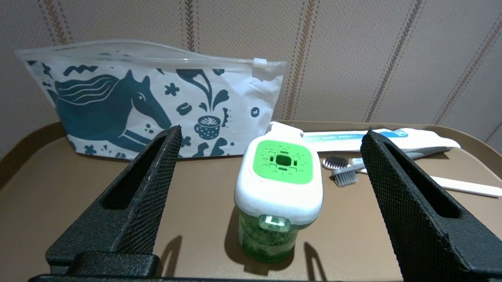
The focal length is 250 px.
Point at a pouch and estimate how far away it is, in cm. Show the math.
Pixel: (153, 101)
Edges: (41, 89), (272, 116)
Size in the image = √((272 - 41)² + (116 - 89)²) = 233 px
Physical size ≈ 22.8 cm
Depth = focal length × physical size / size in the image = 250 × 22.8 / 233 = 24.5 cm
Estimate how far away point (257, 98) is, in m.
0.257
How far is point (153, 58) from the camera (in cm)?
21.6
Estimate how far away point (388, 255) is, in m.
0.204
